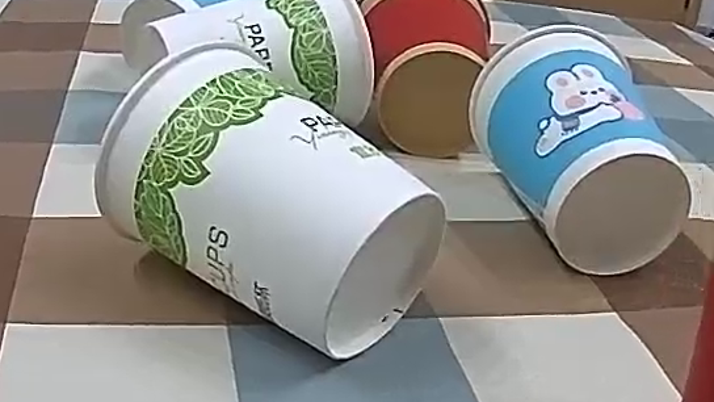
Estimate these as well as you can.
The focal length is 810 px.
I'd like to know the width of the blue rabbit cup at pixel (580, 162). 63mm.
Please identify which of the blue rabbit cup at pixel (580, 162) and the green leaf cup at pixel (272, 208) is nearest the camera. The green leaf cup.
What is the distance between the green leaf cup at pixel (272, 208) and the blue rabbit cup at pixel (580, 162), measured point to point? 125mm.
